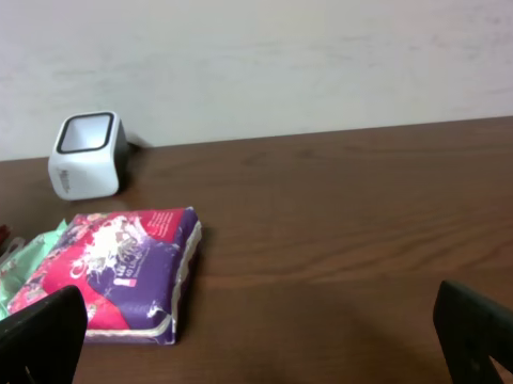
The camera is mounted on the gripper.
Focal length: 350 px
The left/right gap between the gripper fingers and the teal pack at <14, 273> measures 20.0 centimetres left.
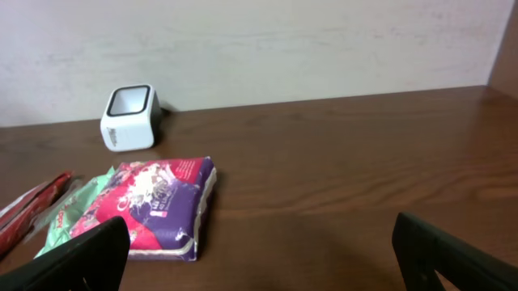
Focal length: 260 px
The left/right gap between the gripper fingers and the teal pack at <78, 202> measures 20.1 centimetres left.
